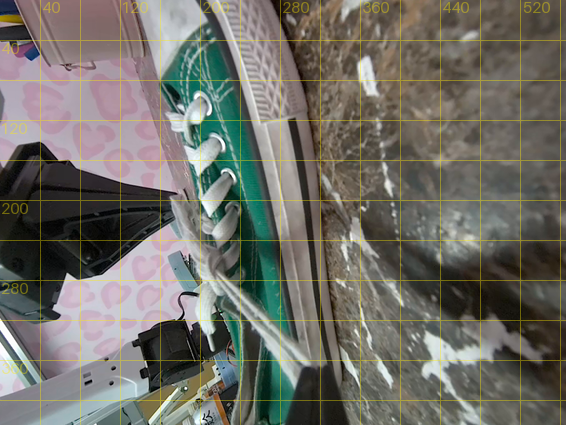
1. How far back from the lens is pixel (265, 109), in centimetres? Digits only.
11.3
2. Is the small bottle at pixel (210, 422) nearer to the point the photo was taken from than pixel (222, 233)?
No.
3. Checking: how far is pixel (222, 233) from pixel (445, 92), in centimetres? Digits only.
11.6
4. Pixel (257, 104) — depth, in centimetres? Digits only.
11.2
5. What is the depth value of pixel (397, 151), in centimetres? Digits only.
8.5
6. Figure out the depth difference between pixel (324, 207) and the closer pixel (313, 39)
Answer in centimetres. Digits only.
2.9
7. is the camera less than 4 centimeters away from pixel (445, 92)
No.
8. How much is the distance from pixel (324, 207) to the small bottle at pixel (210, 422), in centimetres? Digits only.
90.6
